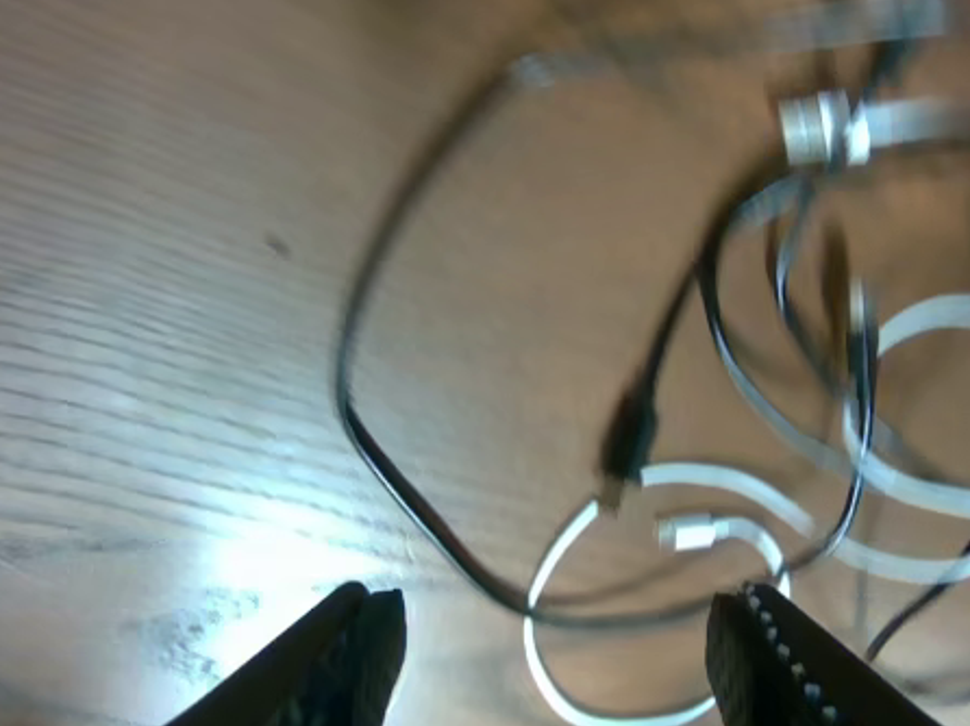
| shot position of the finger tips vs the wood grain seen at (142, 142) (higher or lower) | lower |
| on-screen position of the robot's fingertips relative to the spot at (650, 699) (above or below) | above |
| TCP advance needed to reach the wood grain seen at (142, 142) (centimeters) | 12.5 |
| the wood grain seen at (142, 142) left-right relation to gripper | left |
